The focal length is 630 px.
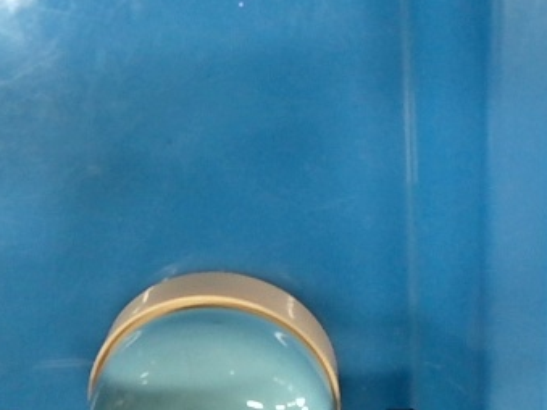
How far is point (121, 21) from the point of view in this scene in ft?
0.454

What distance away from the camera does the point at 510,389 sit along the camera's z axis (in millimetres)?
131

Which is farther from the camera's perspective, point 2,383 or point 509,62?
point 2,383

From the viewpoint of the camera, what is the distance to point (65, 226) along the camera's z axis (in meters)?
0.154

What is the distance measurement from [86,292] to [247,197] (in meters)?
0.049

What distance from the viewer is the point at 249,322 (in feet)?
0.454

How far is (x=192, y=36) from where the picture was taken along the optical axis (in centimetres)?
13.9

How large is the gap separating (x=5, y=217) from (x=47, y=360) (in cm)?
4.1

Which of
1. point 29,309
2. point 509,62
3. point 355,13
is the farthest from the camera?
point 29,309

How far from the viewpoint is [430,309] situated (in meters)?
0.154

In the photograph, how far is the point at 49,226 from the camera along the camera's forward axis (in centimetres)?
15.4

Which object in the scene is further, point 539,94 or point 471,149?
point 471,149

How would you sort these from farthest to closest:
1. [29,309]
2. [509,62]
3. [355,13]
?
[29,309] → [355,13] → [509,62]

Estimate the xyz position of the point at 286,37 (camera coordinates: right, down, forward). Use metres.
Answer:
(0.003, -0.037, 0.138)

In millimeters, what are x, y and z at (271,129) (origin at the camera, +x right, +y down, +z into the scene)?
(-1, -17, 145)

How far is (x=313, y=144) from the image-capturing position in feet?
0.477

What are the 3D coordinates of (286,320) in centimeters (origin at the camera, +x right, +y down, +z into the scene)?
(0.3, 2.6, 14.4)

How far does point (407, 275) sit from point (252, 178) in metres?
0.045

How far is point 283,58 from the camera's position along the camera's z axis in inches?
5.50

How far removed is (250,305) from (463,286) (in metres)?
0.050

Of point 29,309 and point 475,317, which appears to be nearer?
point 475,317

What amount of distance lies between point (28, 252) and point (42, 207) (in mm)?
13
